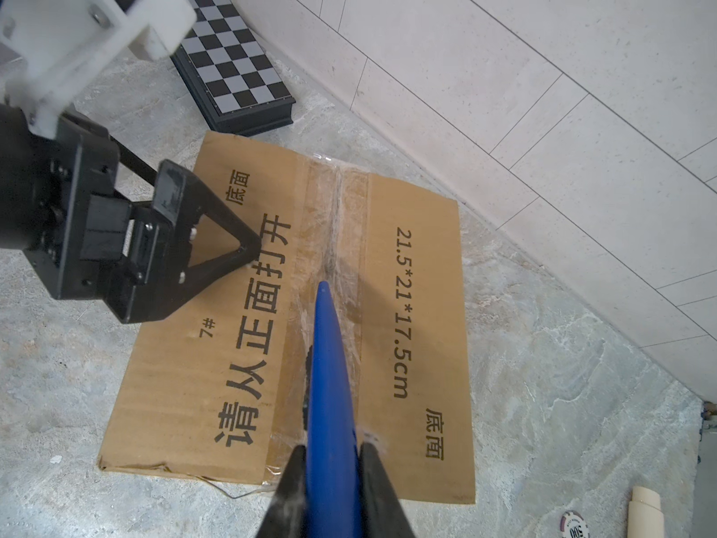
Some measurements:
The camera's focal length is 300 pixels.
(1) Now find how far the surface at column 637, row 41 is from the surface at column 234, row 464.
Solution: The distance is about 505 millimeters.
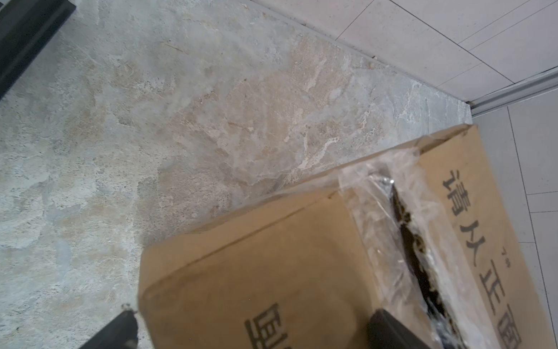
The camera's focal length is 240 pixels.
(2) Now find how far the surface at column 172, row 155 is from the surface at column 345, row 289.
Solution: The distance is about 214 millimeters.
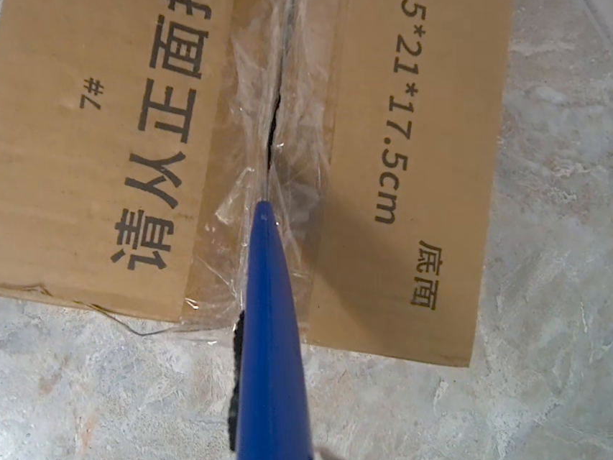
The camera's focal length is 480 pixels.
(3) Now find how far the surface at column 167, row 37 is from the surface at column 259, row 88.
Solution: The distance is about 38 millimeters.
